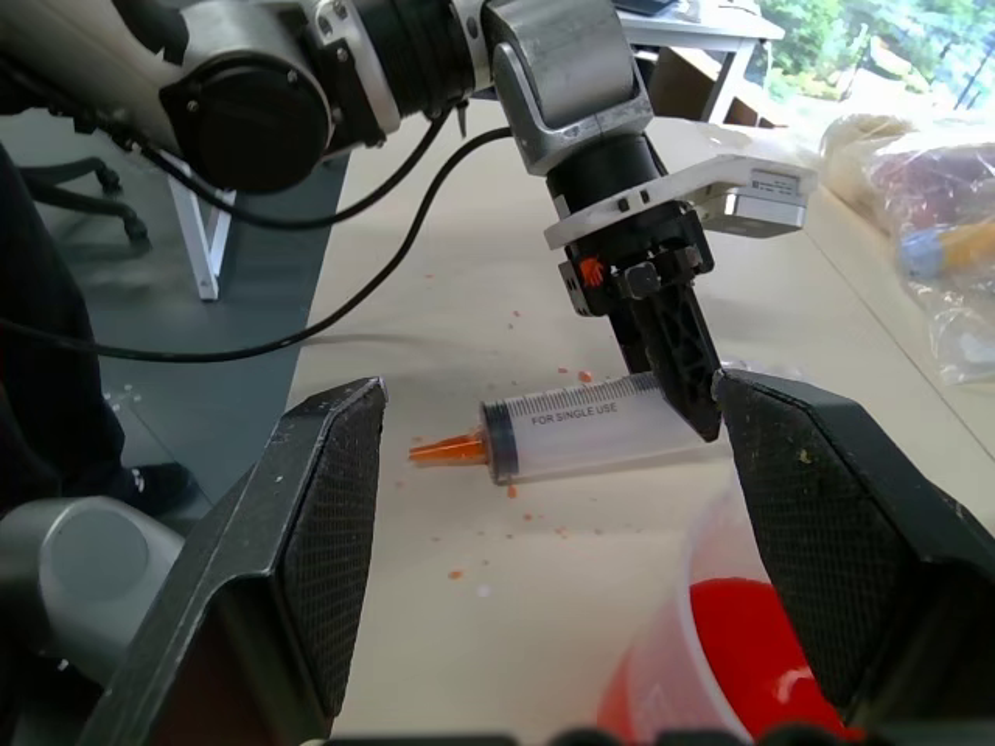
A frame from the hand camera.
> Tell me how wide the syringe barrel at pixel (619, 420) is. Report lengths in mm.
Looks like 36 millimeters.
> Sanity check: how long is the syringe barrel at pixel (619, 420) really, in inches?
It's 3 inches long.
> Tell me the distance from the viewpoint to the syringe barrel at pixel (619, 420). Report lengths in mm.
The depth is 272 millimeters.
